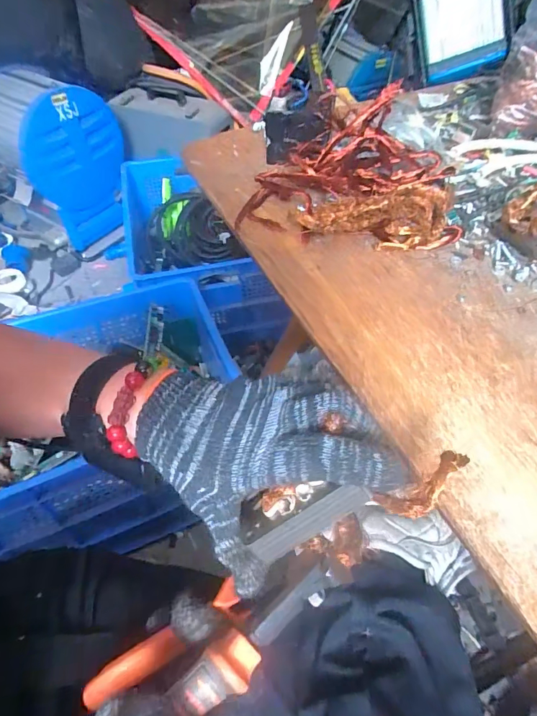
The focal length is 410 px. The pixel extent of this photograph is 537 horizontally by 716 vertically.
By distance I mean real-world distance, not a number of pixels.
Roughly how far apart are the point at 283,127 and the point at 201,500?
473 mm

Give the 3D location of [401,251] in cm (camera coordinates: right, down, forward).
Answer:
(14.1, -11.3, 43.8)

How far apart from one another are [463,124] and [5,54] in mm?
1363

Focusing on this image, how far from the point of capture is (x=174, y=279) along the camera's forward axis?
0.98 meters

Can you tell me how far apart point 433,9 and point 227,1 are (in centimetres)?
68.1

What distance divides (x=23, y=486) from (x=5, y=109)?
119.5cm

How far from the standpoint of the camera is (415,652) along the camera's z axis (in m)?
0.32

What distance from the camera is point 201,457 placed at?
24.6cm

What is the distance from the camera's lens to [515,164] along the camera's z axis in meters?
0.53

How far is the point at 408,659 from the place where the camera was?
319 mm

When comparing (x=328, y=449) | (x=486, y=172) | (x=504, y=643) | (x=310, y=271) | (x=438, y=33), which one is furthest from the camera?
(x=438, y=33)

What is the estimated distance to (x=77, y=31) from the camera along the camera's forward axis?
4.083 feet

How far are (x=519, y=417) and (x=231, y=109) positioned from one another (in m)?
1.53

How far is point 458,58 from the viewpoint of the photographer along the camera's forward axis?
3.353 feet

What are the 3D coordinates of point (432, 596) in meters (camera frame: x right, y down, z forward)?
(0.146, 0.213, 0.369)

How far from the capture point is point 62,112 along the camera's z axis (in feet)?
3.94

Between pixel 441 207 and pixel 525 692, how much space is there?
2.924 feet

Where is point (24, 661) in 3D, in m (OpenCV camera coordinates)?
(-0.168, 0.209, 0.285)

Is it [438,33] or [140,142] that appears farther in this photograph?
[140,142]

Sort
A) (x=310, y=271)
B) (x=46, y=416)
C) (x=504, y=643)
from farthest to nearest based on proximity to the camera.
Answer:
(x=504, y=643) → (x=310, y=271) → (x=46, y=416)

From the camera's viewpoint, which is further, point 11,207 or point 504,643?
point 11,207

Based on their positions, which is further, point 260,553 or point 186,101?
point 186,101

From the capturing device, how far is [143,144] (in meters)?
1.56
